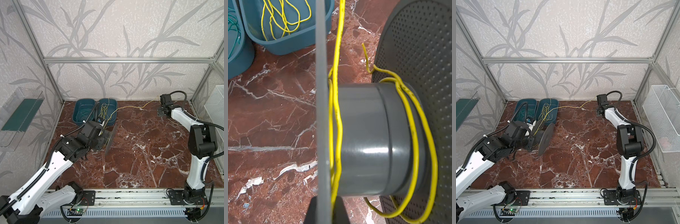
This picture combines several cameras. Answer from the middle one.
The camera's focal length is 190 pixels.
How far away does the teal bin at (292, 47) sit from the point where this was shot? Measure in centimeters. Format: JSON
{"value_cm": 34.3}
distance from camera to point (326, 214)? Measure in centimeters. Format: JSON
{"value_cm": 6.3}
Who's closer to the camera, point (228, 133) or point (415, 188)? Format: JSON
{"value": "point (415, 188)"}
